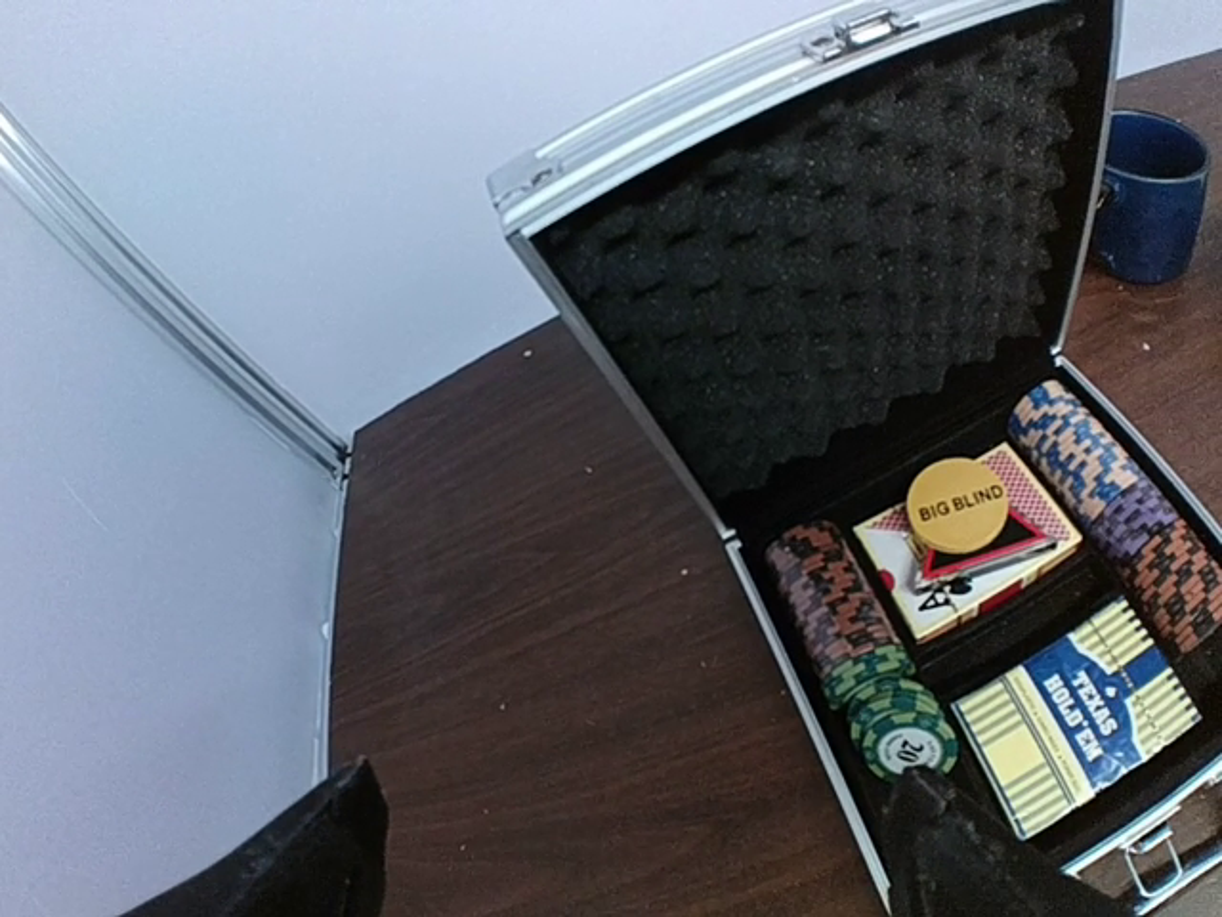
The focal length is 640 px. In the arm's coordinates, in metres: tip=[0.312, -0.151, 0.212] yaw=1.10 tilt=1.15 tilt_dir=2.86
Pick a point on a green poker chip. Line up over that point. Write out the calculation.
Green poker chip: at (902, 740)
Where the gripper would land: (819, 870)
Error right in the picture ≈ 0.044 m
Error up in the picture ≈ 0.046 m
Picture right, in the arm's axes = (cos(yaw), sin(yaw)) = (cos(1.10), sin(1.10)) = (0.454, 0.891)
Picture up, in the arm's axes = (-sin(yaw), cos(yaw)) = (-0.891, 0.454)
Move = error right · picture right + error up · picture up = 0.044 · (0.454, 0.891) + 0.046 · (-0.891, 0.454) = (-0.021, 0.060) m
Target = tip + move = (0.312, -0.151) + (-0.021, 0.060) = (0.291, -0.091) m
Distance to move = √((-0.021)² + 0.060²) = 0.064 m
Already lined up (within 0.02 m)? 0.064 ≥ 0.02, so no
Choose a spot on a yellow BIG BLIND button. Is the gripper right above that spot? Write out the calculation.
Yellow BIG BLIND button: at (957, 497)
Where the gripper would land: (819, 870)
Error right in the picture ≈ 0.091 m
Error up in the picture ≈ 0.143 m
Picture right, in the arm's axes = (cos(yaw), sin(yaw)) = (cos(1.10), sin(1.10)) = (0.454, 0.891)
Picture up, in the arm's axes = (-sin(yaw), cos(yaw)) = (-0.891, 0.454)
Move = error right · picture right + error up · picture up = 0.091 · (0.454, 0.891) + 0.143 · (-0.891, 0.454) = (-0.086, 0.146) m
Target = tip + move = (0.312, -0.151) + (-0.086, 0.146) = (0.226, -0.005) m
Distance to move = √((-0.086)² + 0.146²) = 0.169 m
Lined up (within 0.02 m)? 0.169 ≥ 0.02, so no
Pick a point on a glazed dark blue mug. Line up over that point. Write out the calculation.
Glazed dark blue mug: at (1138, 224)
Where the gripper would land: (819, 870)
Error right in the picture ≈ 0.267 m
Error up in the picture ≈ 0.274 m
Picture right, in the arm's axes = (cos(yaw), sin(yaw)) = (cos(1.10), sin(1.10)) = (0.454, 0.891)
Picture up, in the arm's axes = (-sin(yaw), cos(yaw)) = (-0.891, 0.454)
Move = error right · picture right + error up · picture up = 0.267 · (0.454, 0.891) + 0.274 · (-0.891, 0.454) = (-0.123, 0.362) m
Target = tip + move = (0.312, -0.151) + (-0.123, 0.362) = (0.189, 0.211) m
Distance to move = √((-0.123)² + 0.362²) = 0.382 m
Already lined up (within 0.02 m)? 0.382 ≥ 0.02, so no
